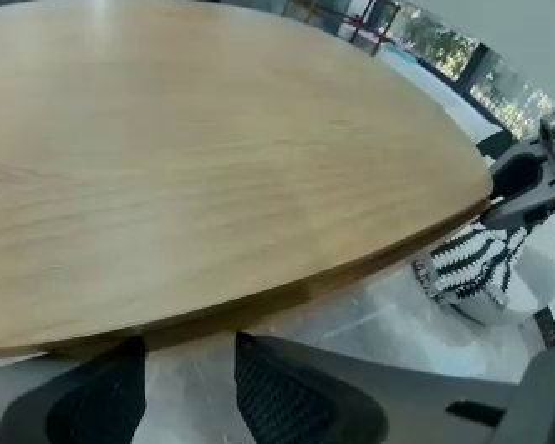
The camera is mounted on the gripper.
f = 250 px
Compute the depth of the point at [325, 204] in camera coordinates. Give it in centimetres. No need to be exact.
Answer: approximately 11 centimetres
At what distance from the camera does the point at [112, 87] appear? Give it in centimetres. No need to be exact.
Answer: approximately 10 centimetres
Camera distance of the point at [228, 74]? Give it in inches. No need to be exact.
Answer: approximately 6 inches
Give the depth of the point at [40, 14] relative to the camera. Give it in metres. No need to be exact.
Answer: approximately 0.15 metres
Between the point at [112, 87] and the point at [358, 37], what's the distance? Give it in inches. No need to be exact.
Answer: approximately 84 inches
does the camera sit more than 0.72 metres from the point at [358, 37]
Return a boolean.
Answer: true
